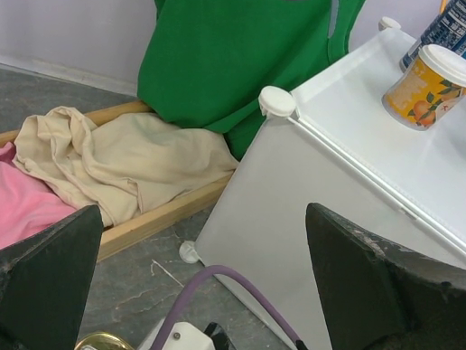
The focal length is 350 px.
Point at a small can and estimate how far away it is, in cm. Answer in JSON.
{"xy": [440, 77], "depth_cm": 36.0}
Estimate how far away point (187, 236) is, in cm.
57.3
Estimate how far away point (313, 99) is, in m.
0.36
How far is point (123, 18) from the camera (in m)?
0.65
